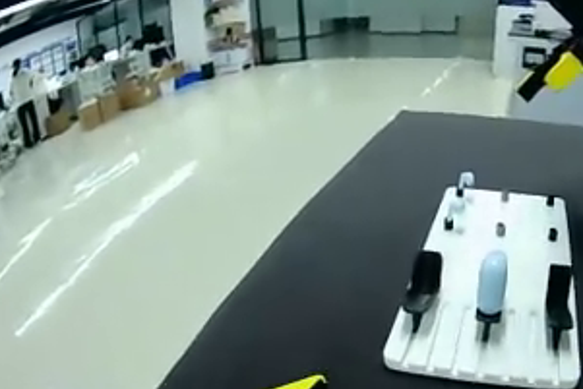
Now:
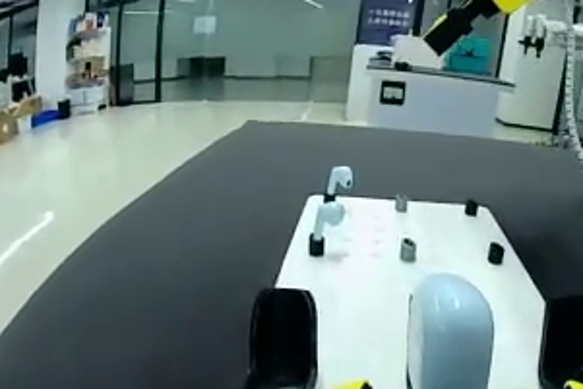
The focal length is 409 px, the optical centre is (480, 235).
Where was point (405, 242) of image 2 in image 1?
[499, 225]
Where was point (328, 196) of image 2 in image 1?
[458, 190]
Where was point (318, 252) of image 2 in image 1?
[449, 227]
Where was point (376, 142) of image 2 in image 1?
[501, 132]
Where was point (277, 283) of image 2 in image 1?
[424, 247]
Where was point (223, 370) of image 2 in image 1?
[394, 287]
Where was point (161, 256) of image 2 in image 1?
[353, 225]
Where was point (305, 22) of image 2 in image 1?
out of view
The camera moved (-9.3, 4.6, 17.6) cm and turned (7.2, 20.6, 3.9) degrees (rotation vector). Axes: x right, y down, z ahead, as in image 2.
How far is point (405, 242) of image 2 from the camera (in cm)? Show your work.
In image 1: (499, 225)
Lens distortion: small
Corrected for the turn = (499, 225) rotated by (-7.2, -20.6, -3.9) degrees = (348, 282)
Shift in x = 348 - 405 = -57 px
Pixels from centre = 348 - 480 = -132 px
Depth = (focal length · move right - pixels from centre · move ahead) / shift = (409 · (-9.3) - (-132) · 17.6) / (-57) = (-3803.7 - (-2323.2)) / (-57) = -1480.5 / (-57) = 26.0 cm
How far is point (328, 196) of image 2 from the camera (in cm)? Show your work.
In image 1: (458, 190)
Lens distortion: too large to triangulate
Depth ≈ 31.0 cm
